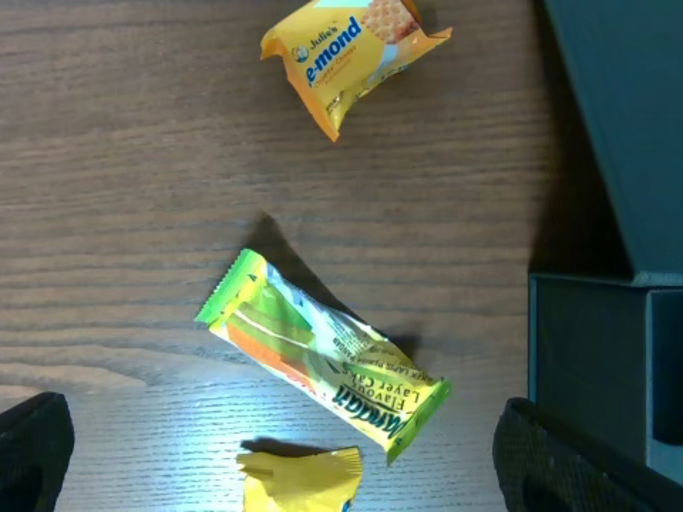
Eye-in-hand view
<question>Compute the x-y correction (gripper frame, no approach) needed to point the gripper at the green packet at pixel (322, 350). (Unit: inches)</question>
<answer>The sideways and vertical offset from the gripper's axis to the green packet at pixel (322, 350) is 0.8 in to the right and 2.7 in down.</answer>
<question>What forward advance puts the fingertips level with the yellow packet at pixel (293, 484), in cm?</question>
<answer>About 8.5 cm, forward only.</answer>
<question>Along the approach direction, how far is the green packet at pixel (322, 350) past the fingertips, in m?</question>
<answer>0.111 m or so.</answer>
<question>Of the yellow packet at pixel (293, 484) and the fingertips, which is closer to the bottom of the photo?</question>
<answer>The yellow packet at pixel (293, 484) is closer to the bottom edge than the fingertips.</answer>
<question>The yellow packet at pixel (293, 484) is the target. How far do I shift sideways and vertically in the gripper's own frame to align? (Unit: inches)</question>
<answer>You'd move 0.3 in to the right and 5.1 in down.</answer>
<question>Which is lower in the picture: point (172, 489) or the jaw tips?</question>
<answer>Point (172, 489) is lower in the picture.</answer>
